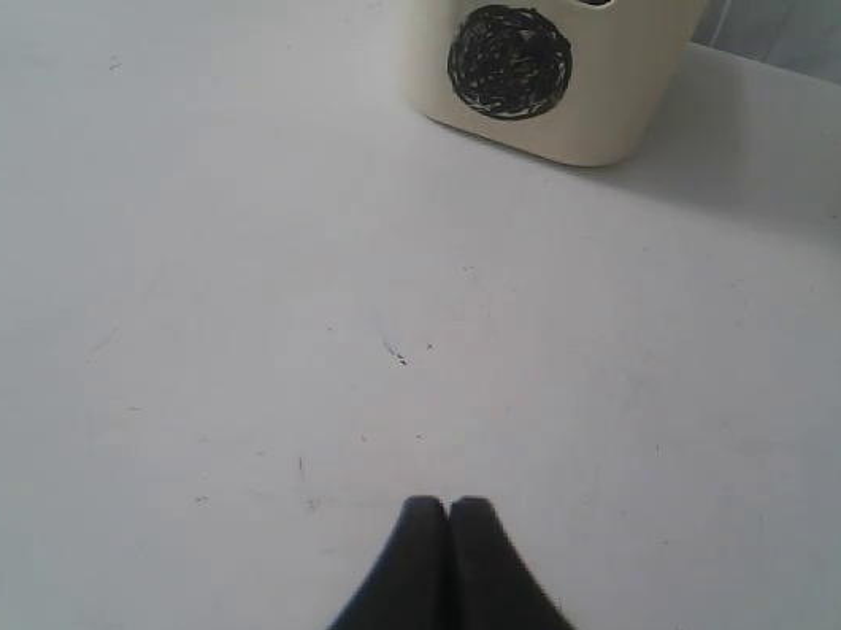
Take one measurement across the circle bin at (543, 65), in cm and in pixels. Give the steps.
Real size: about 15.1 cm
Edges: (402, 83), (667, 83)
Apparent size = 667 - 402 = 265 px
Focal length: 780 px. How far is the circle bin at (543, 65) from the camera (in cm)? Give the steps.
Distance = focal length * real size / apparent size = 780 * 15.1 / 265 = 44.4 cm
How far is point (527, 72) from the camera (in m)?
0.43
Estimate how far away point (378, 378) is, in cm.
31.3
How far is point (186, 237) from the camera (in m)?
0.35
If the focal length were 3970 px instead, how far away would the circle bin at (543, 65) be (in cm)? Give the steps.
Distance = focal length * real size / apparent size = 3970 * 15.1 / 265 = 226.2 cm
